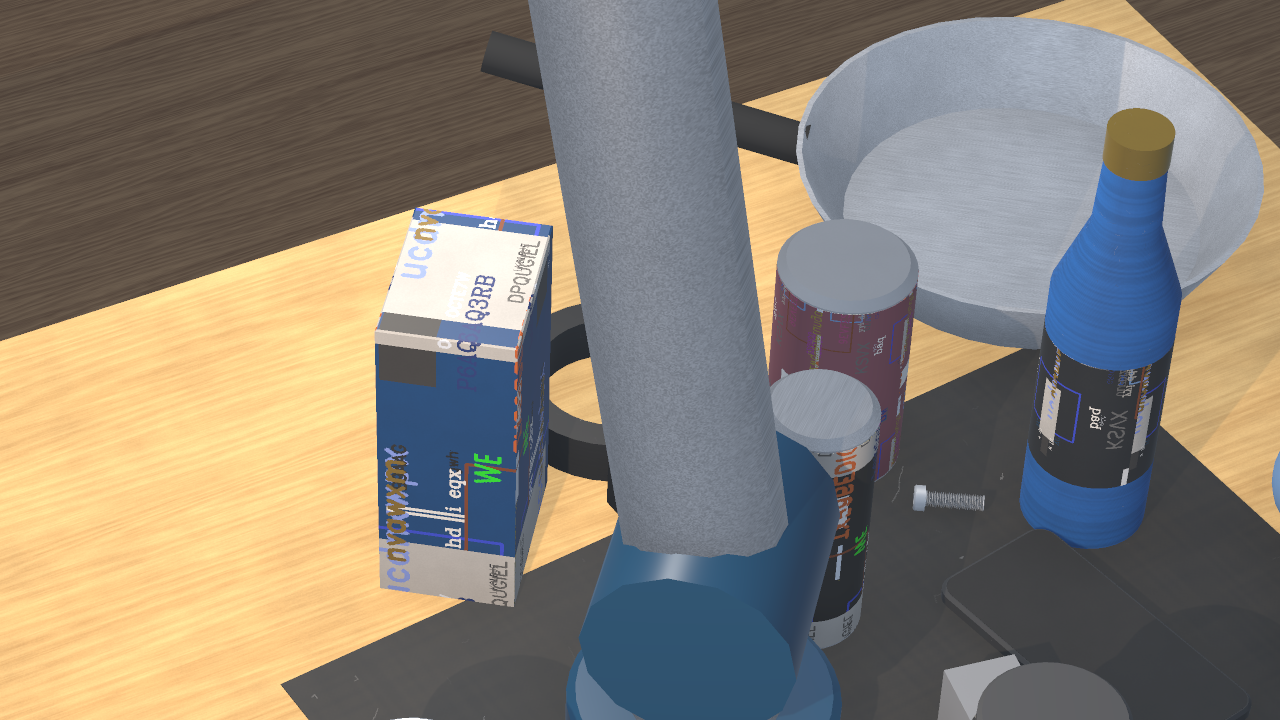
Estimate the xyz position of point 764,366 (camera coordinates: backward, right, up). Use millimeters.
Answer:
(-1508, 50, -3)

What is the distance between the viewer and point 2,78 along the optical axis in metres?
3.144

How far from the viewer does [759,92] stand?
10.377 feet

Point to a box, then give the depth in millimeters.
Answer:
(463, 405), 1642 millimeters

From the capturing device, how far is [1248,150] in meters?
1.922

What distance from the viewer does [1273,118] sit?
10.366 ft

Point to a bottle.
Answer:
(1106,349)

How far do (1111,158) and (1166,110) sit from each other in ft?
1.156

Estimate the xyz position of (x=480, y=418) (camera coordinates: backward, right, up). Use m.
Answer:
(-1.646, -0.071, -0.026)

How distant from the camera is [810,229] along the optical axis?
174.2 cm

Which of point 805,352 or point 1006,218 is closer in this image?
point 805,352

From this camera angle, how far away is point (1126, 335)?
167.3 cm

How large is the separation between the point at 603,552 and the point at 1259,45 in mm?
1624

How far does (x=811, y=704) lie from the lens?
163.8 cm

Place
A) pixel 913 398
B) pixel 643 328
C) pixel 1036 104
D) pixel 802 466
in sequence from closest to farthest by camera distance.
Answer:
pixel 643 328, pixel 802 466, pixel 913 398, pixel 1036 104

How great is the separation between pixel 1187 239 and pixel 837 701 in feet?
1.336

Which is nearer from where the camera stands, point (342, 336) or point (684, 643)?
point (684, 643)

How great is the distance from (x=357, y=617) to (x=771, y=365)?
230 millimetres

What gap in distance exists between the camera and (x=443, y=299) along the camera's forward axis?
1637mm
